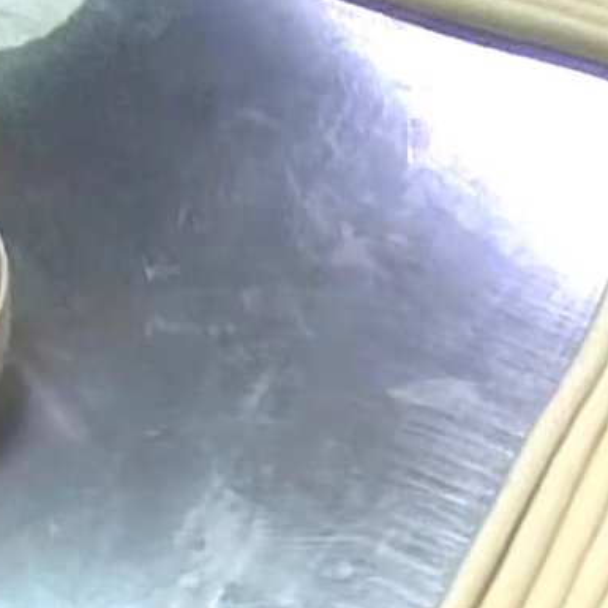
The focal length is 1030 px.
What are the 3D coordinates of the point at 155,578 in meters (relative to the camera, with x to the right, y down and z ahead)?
(-0.071, 0.132, 0.490)

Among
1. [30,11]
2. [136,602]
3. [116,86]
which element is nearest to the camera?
[136,602]

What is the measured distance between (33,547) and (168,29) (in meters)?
0.40

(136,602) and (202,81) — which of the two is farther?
(202,81)

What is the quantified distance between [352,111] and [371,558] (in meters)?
0.31

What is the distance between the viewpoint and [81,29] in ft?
2.39

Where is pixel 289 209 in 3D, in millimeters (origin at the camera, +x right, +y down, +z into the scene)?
(-9, -58, 639)

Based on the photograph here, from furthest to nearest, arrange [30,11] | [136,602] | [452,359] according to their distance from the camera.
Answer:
[30,11]
[452,359]
[136,602]

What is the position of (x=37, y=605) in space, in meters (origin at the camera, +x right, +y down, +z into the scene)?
(-0.125, 0.141, 0.480)

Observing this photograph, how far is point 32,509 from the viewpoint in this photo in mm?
512

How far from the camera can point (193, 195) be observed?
634 mm

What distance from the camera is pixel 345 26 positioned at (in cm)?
75.6

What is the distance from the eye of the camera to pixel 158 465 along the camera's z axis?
0.53m

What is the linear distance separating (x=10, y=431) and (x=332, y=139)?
0.907ft

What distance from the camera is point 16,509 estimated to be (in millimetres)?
512

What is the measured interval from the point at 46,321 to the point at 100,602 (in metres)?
0.17

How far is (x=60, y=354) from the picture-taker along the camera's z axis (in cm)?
56.6

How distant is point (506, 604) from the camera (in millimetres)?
482

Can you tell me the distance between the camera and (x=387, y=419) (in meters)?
0.56

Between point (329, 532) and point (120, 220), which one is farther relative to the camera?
point (120, 220)

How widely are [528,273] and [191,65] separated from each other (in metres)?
0.27

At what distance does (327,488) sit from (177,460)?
7.9cm

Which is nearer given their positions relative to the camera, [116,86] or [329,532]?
[329,532]
